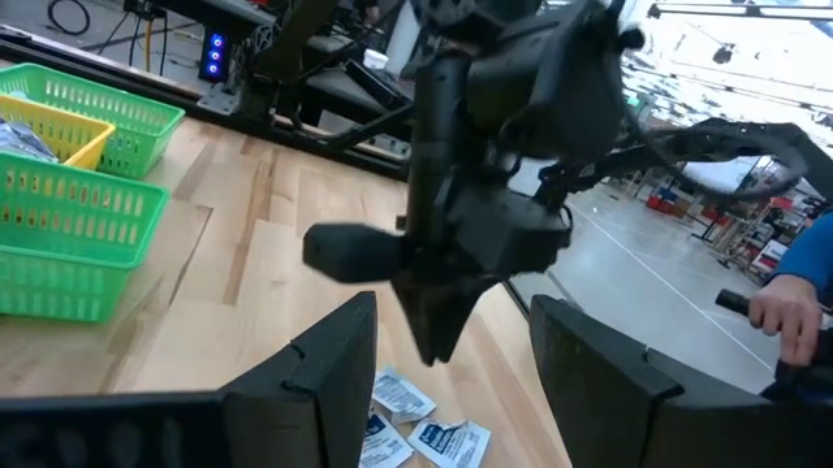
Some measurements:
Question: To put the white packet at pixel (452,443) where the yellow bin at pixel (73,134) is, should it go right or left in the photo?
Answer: left

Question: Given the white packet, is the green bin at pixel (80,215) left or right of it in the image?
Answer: left

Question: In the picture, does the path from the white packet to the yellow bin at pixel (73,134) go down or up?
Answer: up

